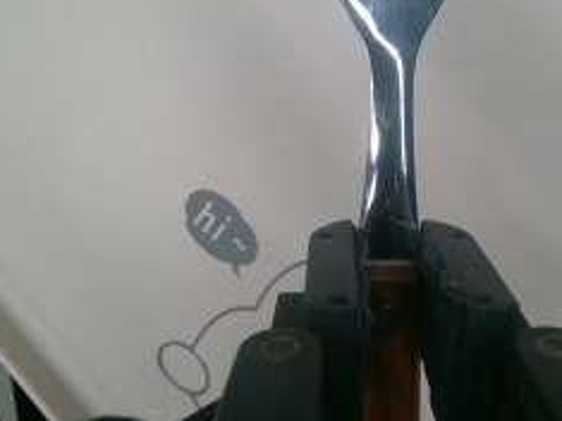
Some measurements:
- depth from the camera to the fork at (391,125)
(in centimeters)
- The fork at (391,125) has a depth from the camera of 9.5 cm.
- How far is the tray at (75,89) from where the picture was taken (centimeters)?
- The distance between the lens and the tray at (75,89) is 20.5 cm.
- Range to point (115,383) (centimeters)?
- Point (115,383) is at a depth of 19.4 cm.
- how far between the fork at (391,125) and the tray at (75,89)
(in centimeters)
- Straight-line distance, the fork at (391,125) to the tray at (75,89): 14.9 cm.
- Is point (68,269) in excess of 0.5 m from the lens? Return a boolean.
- false
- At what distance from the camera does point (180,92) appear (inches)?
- The distance between the lens and point (180,92) is 7.7 in.
